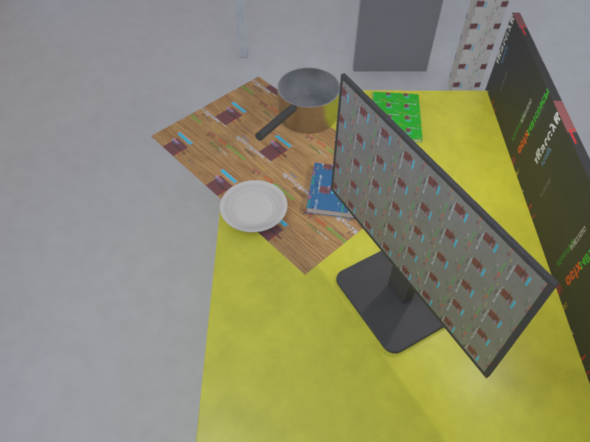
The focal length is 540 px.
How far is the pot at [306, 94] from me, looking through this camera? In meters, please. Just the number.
1.57

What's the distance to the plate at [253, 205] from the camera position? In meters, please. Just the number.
1.31

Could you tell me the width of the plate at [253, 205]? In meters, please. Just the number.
0.16

